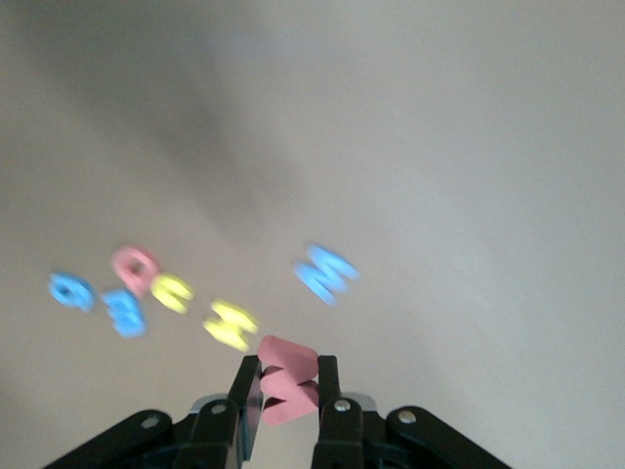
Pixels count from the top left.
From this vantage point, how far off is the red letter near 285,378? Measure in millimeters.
148 millimeters.
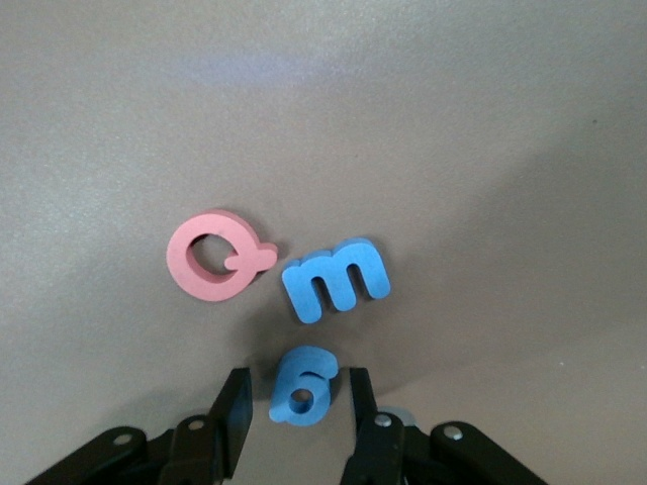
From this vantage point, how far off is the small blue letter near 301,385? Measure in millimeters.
156 millimeters.
